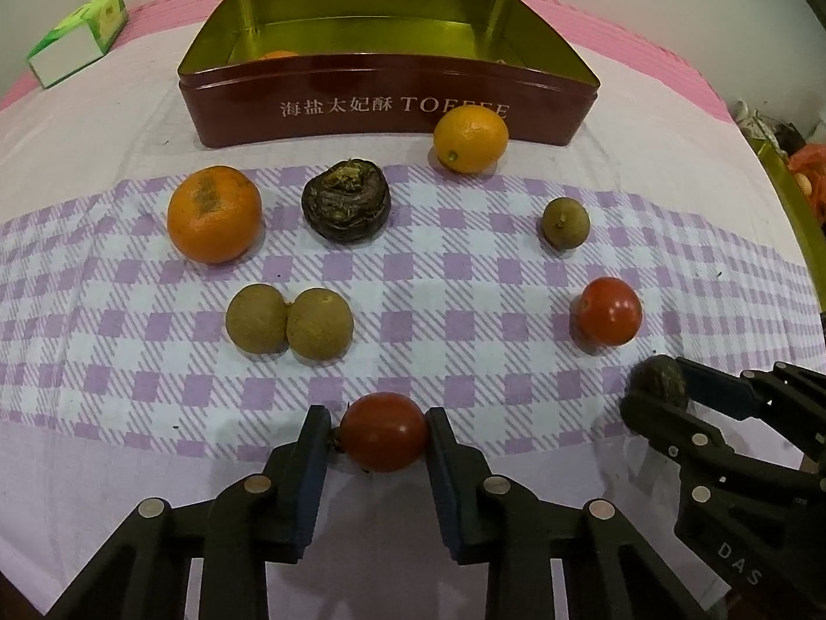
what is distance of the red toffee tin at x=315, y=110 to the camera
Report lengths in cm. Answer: 15.7 centimetres.
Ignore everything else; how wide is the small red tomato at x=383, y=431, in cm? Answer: 2.7 centimetres.
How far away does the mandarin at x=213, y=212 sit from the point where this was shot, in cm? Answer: 12.0 centimetres.
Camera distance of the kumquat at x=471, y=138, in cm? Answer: 14.6 centimetres.
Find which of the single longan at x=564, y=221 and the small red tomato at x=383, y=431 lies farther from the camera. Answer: The single longan.
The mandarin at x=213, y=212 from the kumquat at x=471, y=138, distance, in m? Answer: 0.116 metres.
